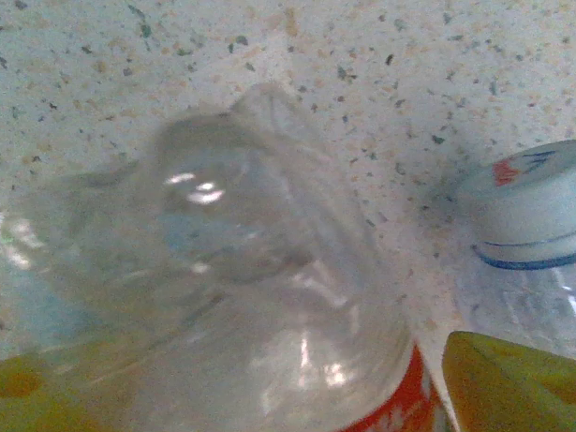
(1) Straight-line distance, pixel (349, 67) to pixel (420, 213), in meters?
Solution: 0.049 meters
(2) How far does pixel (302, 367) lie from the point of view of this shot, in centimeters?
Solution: 10.5 centimeters
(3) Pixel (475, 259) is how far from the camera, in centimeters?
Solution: 11.9 centimeters
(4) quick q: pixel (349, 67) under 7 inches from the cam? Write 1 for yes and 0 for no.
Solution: 1
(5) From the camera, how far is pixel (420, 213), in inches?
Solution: 4.5 inches
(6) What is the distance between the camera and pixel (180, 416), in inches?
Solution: 3.8 inches
